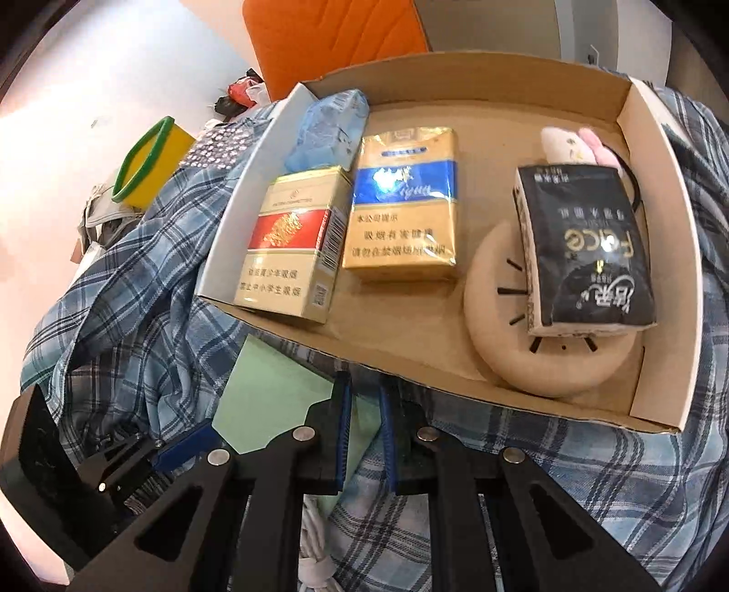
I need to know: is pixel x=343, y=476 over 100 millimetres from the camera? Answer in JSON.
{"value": false}
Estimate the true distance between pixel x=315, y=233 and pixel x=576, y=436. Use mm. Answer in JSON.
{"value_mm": 152}
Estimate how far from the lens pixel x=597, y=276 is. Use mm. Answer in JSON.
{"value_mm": 64}
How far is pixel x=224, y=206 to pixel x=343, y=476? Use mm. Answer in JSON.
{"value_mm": 218}
